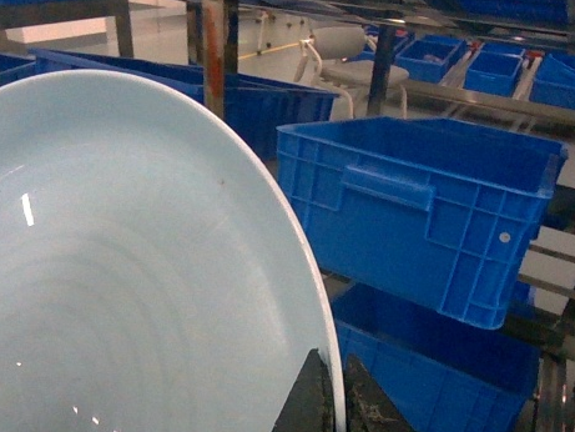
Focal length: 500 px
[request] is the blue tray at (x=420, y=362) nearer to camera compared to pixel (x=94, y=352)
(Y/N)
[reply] N.
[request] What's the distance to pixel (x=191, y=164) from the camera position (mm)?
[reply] 126 mm.
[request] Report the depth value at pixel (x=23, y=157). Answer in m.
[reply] 0.146 m.
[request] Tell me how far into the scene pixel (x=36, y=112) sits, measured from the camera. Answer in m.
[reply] 0.139 m.
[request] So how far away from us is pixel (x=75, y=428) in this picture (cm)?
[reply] 12.3 cm.
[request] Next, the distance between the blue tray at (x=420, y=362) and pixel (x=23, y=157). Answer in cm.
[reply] 89.8 cm.
